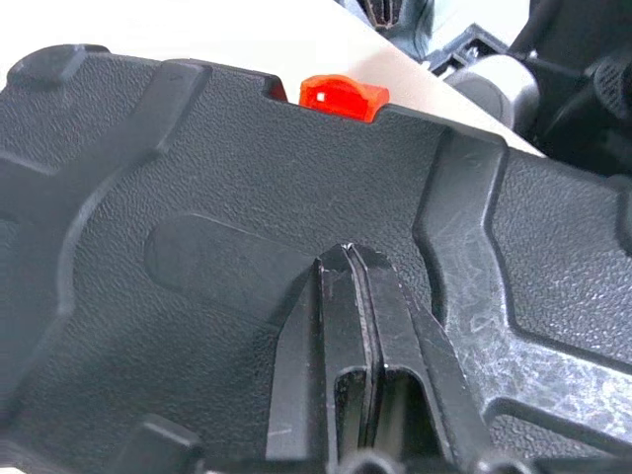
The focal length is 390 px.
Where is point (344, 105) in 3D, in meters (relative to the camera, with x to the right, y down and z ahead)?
(0.008, -0.047, 0.137)

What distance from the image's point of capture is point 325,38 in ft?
0.695

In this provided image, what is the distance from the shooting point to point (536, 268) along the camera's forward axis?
0.335 feet

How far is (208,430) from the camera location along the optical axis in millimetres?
89

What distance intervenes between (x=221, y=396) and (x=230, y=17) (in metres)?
0.209

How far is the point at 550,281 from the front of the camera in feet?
0.329

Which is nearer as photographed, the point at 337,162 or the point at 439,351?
the point at 439,351

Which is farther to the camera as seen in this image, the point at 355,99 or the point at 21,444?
the point at 355,99

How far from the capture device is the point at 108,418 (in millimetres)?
91

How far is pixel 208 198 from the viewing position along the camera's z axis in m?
0.114

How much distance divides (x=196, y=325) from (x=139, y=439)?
1.12 inches

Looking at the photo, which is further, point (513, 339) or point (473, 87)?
point (473, 87)

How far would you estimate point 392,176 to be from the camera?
11.3 centimetres

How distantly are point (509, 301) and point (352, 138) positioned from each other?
0.208 feet

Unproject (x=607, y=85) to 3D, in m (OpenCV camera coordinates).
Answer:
(0.199, -0.106, 0.270)

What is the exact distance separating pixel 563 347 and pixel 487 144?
59 millimetres

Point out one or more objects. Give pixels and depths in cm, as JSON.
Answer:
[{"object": "ribbed lid", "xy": [198, 178], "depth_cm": 11.7}]

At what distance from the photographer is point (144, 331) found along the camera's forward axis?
0.322ft
